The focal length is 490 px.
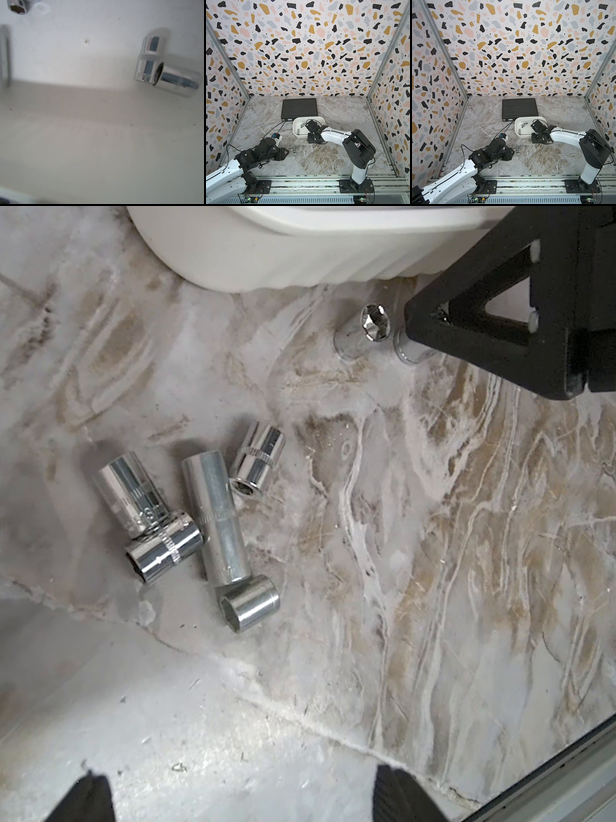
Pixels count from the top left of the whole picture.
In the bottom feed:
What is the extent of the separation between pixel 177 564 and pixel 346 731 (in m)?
0.106

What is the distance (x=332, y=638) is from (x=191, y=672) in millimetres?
64

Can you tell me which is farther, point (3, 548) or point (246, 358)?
point (246, 358)

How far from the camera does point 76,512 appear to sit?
16.6cm

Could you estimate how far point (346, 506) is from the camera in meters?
0.228

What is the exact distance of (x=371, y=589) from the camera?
0.756ft

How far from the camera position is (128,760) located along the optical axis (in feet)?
0.548

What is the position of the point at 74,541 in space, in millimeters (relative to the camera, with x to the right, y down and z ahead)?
(-84, 9, 164)

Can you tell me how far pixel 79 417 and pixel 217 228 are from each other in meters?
0.077

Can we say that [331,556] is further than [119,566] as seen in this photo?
Yes

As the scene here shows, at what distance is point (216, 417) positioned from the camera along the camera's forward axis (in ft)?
0.649

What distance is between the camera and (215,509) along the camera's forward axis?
178 millimetres

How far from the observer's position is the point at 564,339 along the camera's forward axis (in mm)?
169

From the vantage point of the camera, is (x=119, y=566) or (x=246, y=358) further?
(x=246, y=358)

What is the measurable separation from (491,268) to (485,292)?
13 millimetres

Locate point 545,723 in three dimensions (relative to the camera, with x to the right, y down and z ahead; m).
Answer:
(0.125, 0.106, 0.282)

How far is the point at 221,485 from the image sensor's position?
0.591 ft
